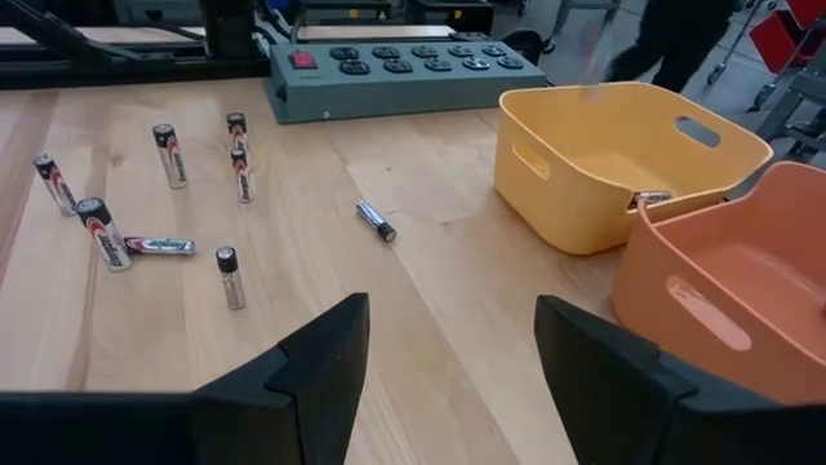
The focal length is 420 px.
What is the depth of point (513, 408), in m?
0.224
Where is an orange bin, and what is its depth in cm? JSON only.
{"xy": [695, 277], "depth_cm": 20.9}
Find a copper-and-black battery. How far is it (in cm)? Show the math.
Location: (49, 173)
Edge pixels: (40, 155), (73, 214)
Span in pixels = √((73 − 40)² + (214 − 155)²) = 68 px
Actual span ≈ 4.3 cm
Distance = focal length × actual span ÷ span in pixels = 420 × 4.3 ÷ 68 = 26.6 cm
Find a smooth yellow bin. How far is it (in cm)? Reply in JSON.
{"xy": [595, 147], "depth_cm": 43.2}
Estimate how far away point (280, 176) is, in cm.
35.2
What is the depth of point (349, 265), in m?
0.287
